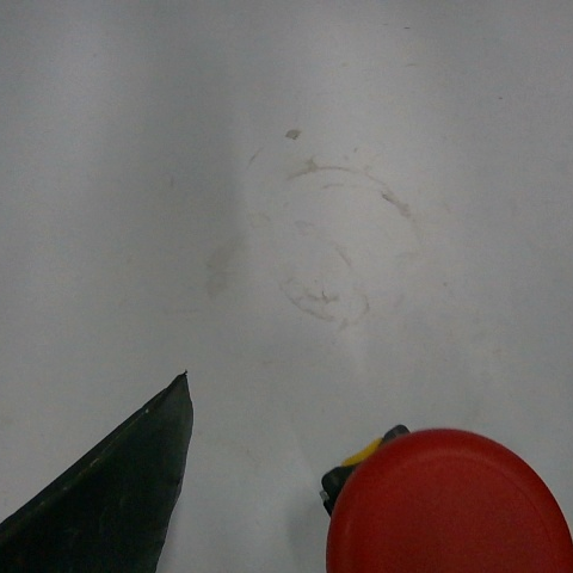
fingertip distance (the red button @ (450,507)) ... 2.9 cm
